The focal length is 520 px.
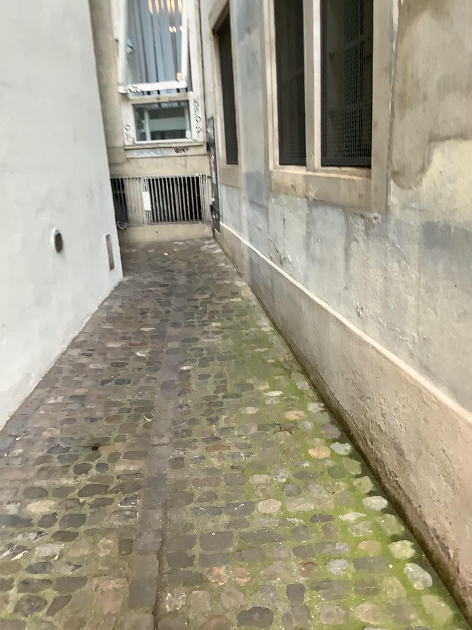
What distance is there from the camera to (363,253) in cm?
202

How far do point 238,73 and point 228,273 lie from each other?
5.55 ft

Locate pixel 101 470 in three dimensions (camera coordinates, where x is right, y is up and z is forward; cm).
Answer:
(-57, -69, 223)

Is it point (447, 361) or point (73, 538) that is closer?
point (447, 361)

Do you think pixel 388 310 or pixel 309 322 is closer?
pixel 388 310

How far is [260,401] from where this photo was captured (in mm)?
2689

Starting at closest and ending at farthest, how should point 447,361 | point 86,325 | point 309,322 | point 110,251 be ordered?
point 447,361
point 309,322
point 86,325
point 110,251

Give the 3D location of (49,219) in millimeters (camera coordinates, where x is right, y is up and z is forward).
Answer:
(-1159, 555, 3275)

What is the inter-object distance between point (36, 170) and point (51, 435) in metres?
1.59

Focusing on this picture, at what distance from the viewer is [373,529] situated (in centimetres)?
184

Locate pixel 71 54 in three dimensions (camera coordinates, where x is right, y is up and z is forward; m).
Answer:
(-1.22, 1.89, 3.91)

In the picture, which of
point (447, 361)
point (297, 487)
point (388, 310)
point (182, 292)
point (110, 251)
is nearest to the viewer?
point (447, 361)

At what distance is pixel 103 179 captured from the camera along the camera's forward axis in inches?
186

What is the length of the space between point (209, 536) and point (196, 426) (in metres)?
0.71

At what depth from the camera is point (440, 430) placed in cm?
156

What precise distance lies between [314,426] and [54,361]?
1666 mm

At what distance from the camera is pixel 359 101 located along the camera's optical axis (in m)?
2.04

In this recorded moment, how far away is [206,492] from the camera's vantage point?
2.07 m

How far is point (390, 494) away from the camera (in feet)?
6.35

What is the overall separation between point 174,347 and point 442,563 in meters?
2.11

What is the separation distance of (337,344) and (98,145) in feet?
10.7

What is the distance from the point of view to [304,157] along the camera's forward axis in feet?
8.80

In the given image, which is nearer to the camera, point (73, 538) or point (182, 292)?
point (73, 538)
